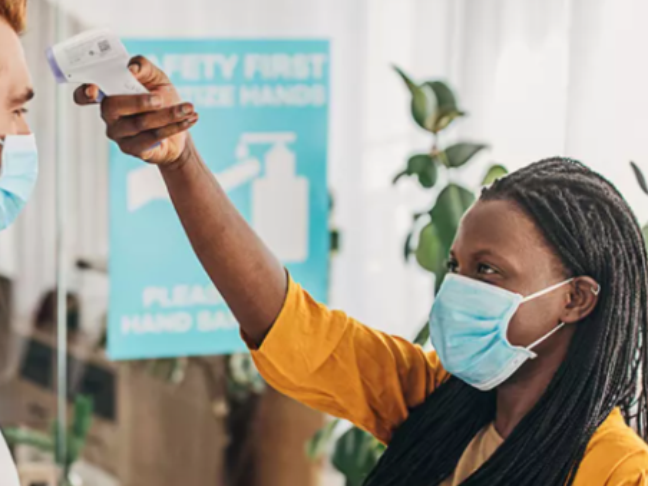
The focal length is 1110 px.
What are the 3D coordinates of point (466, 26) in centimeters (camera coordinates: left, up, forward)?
(-40, 61, 315)

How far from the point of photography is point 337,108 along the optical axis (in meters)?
3.21

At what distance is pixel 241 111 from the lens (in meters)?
2.99

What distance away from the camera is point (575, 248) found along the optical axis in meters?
1.47

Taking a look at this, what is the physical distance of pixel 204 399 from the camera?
3.20 meters

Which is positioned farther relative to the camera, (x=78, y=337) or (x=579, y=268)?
(x=78, y=337)

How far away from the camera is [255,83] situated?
119 inches

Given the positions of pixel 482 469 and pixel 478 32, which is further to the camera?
pixel 478 32

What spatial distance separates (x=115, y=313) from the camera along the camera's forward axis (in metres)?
2.94

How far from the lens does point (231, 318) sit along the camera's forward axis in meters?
2.99

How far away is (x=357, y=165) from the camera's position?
3.27 m

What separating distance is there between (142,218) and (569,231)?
1.68 m

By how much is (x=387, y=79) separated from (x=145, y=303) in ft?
3.21

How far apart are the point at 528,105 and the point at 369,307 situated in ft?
2.56

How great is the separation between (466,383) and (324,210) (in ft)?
5.02

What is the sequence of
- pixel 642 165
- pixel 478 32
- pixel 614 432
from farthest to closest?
pixel 478 32 → pixel 642 165 → pixel 614 432

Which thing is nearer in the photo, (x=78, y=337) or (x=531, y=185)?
(x=531, y=185)

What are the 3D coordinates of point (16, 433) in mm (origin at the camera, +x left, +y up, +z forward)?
(838, -520, 2978)

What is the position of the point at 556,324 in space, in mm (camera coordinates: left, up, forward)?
(-310, -109, 1501)

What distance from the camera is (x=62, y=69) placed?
1227 millimetres

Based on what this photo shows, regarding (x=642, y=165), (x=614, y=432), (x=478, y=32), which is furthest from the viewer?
(x=478, y=32)

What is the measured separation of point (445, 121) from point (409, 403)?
3.77 ft

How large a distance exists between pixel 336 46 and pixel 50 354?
1194 mm
